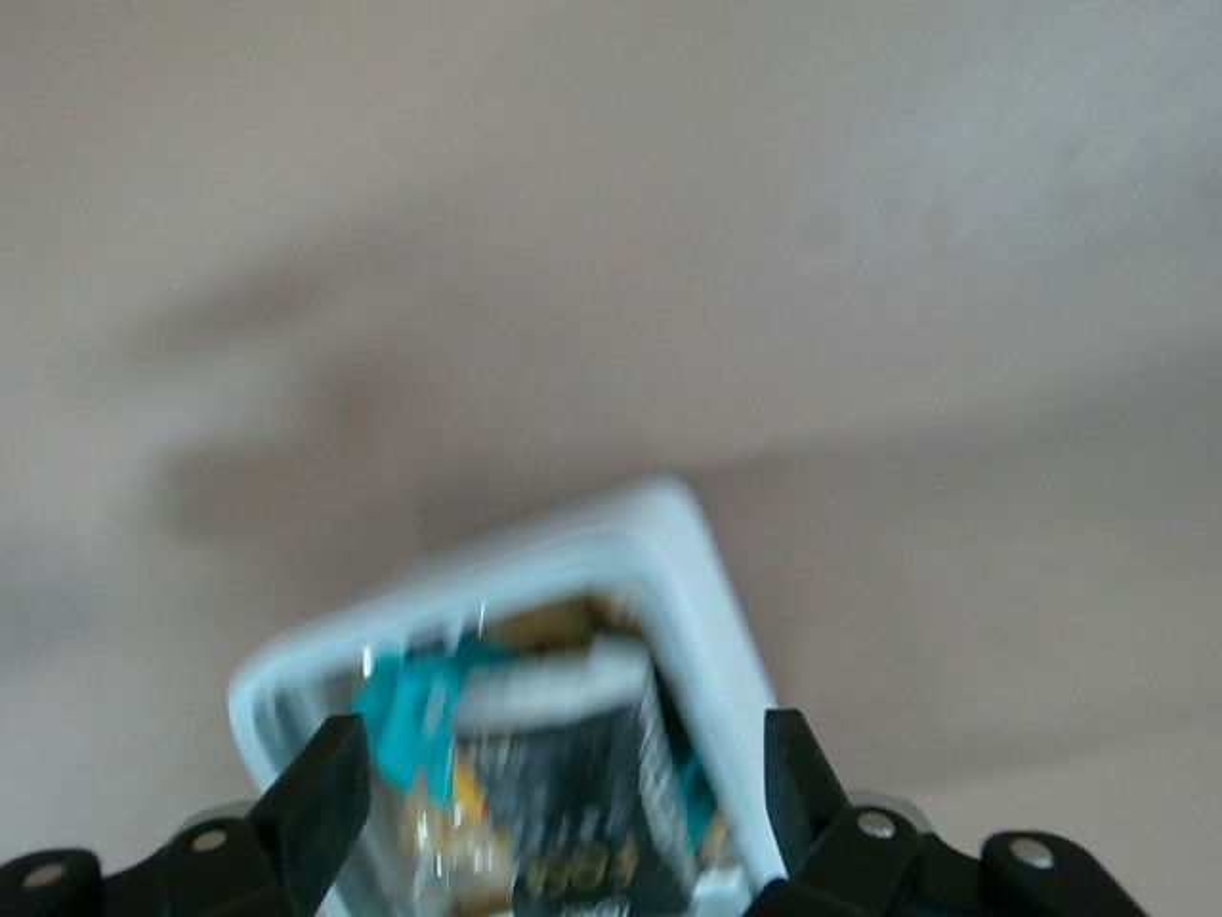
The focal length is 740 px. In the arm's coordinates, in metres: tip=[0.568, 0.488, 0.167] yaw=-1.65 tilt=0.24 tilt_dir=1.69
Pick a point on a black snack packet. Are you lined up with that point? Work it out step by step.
Black snack packet: pixel (573, 803)
Going straight down, the gripper lands at: (637, 605)
Offset right in the picture ≈ -0.017 m
Offset up in the picture ≈ -0.061 m
Picture right, in the arm's axes = (cos(yaw), sin(yaw)) = (cos(-1.65), sin(-1.65)) = (-0.079, -0.997)
Picture up, in the arm's axes = (-sin(yaw), cos(yaw)) = (0.997, -0.079)
Move = offset right * picture right + offset up * picture up = -0.017 * (-0.079, -0.997) + (-0.061) * (0.997, -0.079) = (-0.059, 0.022) m
Target = tip + move = (0.568, 0.488) + (-0.059, 0.022) = (0.509, 0.510) m
Length of the move = sqrt((-0.059)^2 + 0.022^2) = 0.063 m
Lined up (within 0.02 m)? 0.063 >= 0.02, so no
